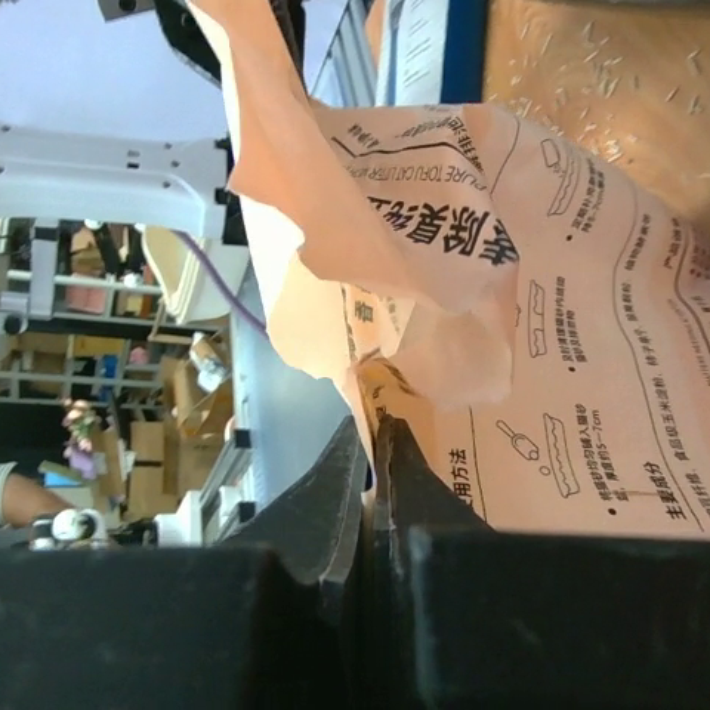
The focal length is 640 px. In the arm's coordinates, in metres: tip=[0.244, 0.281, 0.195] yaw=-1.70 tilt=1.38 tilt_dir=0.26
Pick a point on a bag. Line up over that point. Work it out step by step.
Bag: pixel (657, 437)
Going straight down, the gripper lands at: (454, 435)
Offset right in the picture ≈ 0.018 m
Offset up in the picture ≈ 0.000 m
Picture right, in the arm's axes = (cos(yaw), sin(yaw)) = (cos(-1.70), sin(-1.70)) = (-0.129, -0.992)
Picture up, in the arm's axes = (-sin(yaw), cos(yaw)) = (0.992, -0.129)
Move = offset right × picture right + offset up × picture up = 0.018 × (-0.129, -0.992) + 0.000 × (0.992, -0.129) = (-0.002, -0.018) m
New position = tip + move = (0.244, 0.281) + (-0.002, -0.018) = (0.242, 0.263) m
Distance to move = √((-0.002)² + (-0.018)²) = 0.018 m
Lined up before the move (within 0.02 m)? 0.018 < 0.02, so yes
